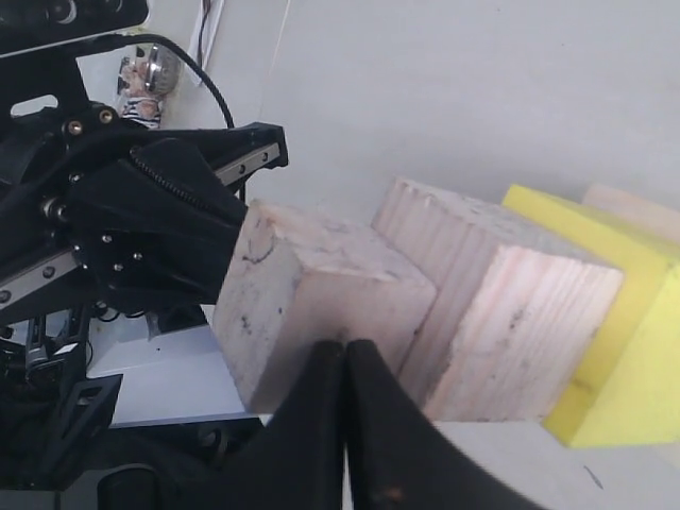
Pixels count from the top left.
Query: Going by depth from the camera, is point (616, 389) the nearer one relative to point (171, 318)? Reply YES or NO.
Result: YES
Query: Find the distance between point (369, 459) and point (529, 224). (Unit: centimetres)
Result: 10.6 cm or so.
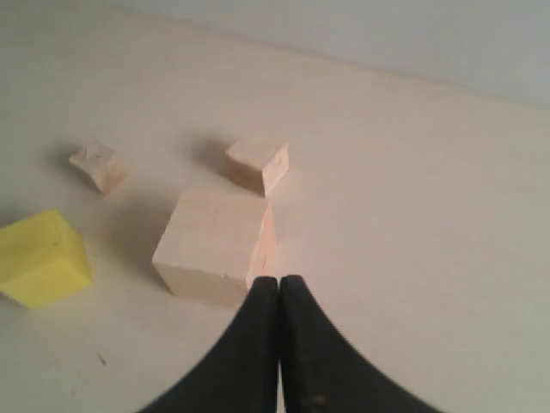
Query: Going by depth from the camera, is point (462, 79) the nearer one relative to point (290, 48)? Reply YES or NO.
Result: YES
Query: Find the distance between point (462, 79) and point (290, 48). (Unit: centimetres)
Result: 24.2 cm or so.
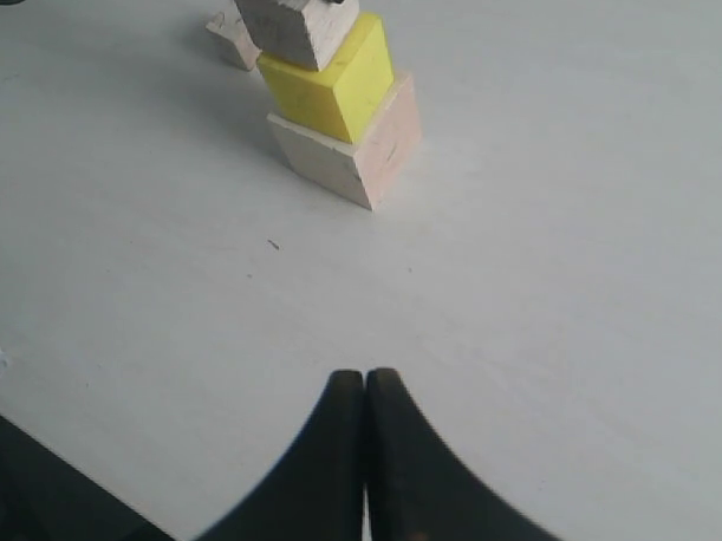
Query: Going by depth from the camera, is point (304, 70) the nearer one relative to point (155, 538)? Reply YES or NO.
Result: YES
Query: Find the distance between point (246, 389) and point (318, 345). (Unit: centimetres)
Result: 6.1 cm or so.
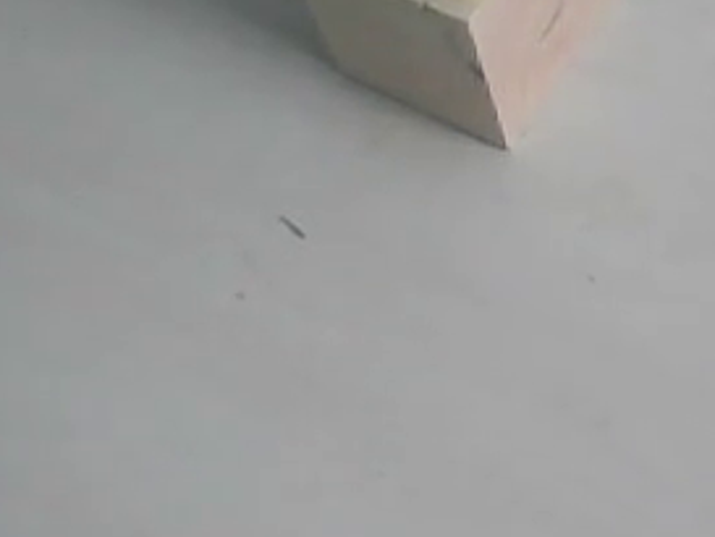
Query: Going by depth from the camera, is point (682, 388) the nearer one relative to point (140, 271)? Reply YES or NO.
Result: YES
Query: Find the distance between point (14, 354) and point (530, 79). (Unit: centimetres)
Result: 21.9 cm or so.
